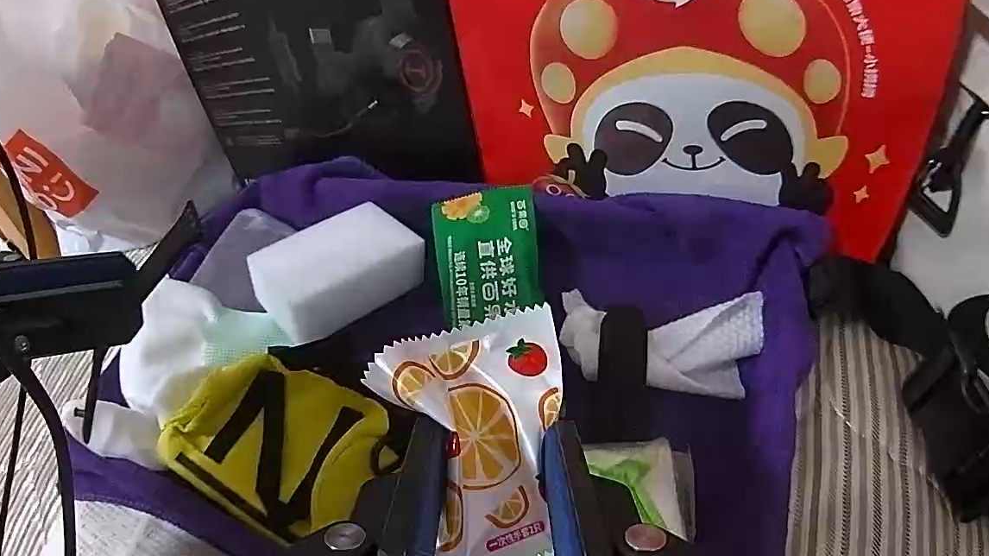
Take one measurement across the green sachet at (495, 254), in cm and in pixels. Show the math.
Physical size ~ 5.3 cm
Edges: (434, 264), (539, 248)
Size in pixels = sqrt((539 - 434)**2 + (264 - 248)**2) = 106 px
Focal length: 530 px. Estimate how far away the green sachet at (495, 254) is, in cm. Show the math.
Depth = focal length * physical size / size in pixels = 530 * 5.3 / 106 = 26.5 cm
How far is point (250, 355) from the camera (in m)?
0.22
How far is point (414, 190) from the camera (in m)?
0.29
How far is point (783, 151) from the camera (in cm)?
20.9
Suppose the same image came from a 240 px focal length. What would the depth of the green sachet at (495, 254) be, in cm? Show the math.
Depth = focal length * physical size / size in pixels = 240 * 5.3 / 106 = 12.0 cm
